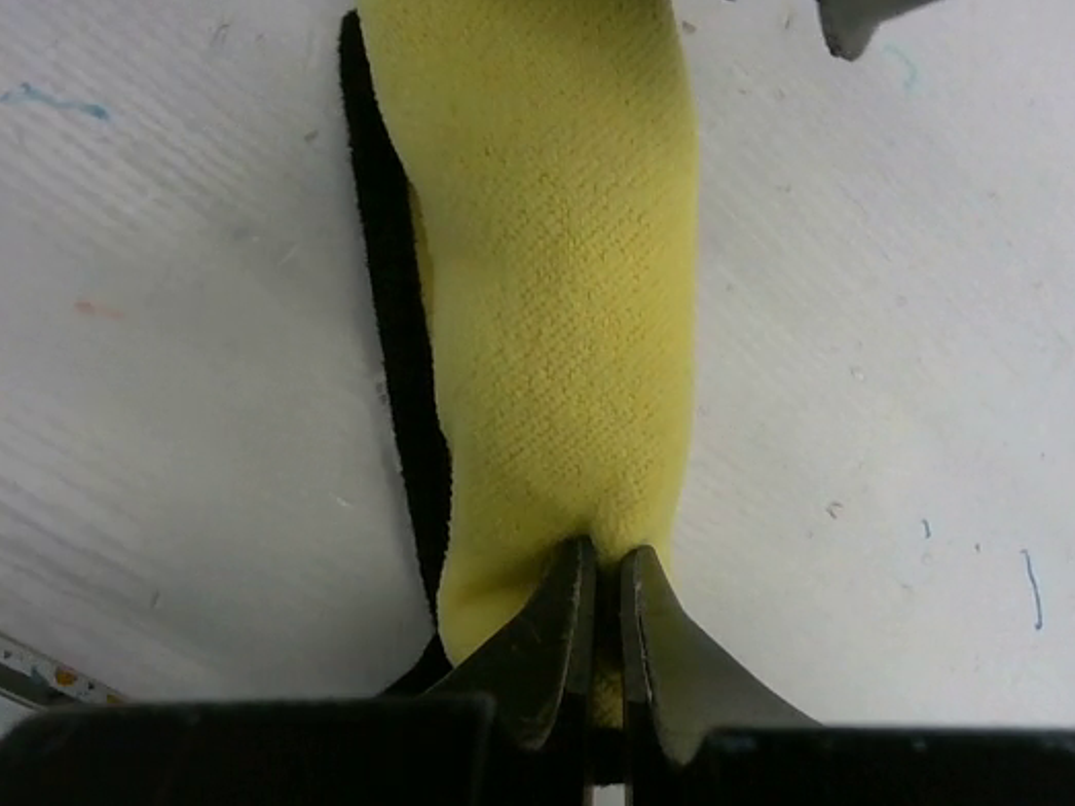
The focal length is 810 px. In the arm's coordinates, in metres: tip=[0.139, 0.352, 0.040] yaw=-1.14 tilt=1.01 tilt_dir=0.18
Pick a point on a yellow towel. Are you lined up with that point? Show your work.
Yellow towel: at (549, 251)
Spot straight below the gripper: (558, 561)
Error right in the image: about -0.015 m
Error up in the image: about 0.054 m
Image right, in the arm's axes = (cos(yaw), sin(yaw)) = (cos(-1.14), sin(-1.14)) = (0.418, -0.909)
Image up, in the arm's axes = (-sin(yaw), cos(yaw)) = (0.909, 0.418)
Move = error right * image right + error up * image up = -0.015 * (0.418, -0.909) + 0.054 * (0.909, 0.418) = (0.043, 0.036) m
New position = tip + move = (0.139, 0.352) + (0.043, 0.036) = (0.182, 0.388) m
Length of the move = sqrt(0.043^2 + 0.036^2) = 0.056 m
Lined up (within 0.02 m)? 0.056 >= 0.02, so no
